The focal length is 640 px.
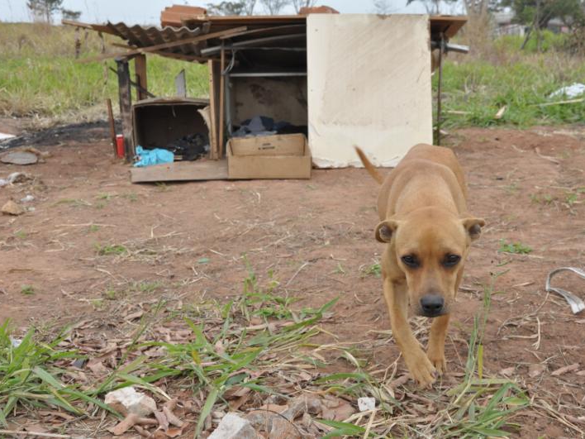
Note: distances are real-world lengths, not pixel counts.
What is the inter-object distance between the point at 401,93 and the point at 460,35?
1225 cm

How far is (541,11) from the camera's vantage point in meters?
26.2

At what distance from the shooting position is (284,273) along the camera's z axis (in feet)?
16.0

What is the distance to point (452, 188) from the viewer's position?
13.9 feet

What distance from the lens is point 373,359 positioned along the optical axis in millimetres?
3498

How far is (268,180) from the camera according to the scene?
8.22 metres

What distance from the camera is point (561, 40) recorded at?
20.6 metres

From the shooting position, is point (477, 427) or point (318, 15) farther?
point (318, 15)

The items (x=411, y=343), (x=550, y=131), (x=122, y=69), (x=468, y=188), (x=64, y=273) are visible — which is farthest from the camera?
(x=550, y=131)

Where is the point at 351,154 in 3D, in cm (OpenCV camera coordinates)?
(81, -90, 880)

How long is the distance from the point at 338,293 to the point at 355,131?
4.71 meters

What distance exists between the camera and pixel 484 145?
10001mm

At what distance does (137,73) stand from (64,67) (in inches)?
273

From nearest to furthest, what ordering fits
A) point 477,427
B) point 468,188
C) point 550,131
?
point 477,427
point 468,188
point 550,131

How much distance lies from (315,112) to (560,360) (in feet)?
19.4

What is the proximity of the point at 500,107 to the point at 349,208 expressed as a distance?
7128 mm

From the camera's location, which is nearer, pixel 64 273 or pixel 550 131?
pixel 64 273

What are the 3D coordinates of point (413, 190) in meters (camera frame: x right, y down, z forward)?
(0.75, -0.18, 3.93)

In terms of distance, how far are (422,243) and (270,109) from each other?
29.7 ft

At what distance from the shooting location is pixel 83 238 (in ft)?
19.5

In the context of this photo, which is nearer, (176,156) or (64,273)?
(64,273)

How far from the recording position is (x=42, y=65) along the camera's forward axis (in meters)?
16.5

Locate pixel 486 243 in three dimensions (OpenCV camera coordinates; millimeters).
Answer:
(1658, 205, 5460)
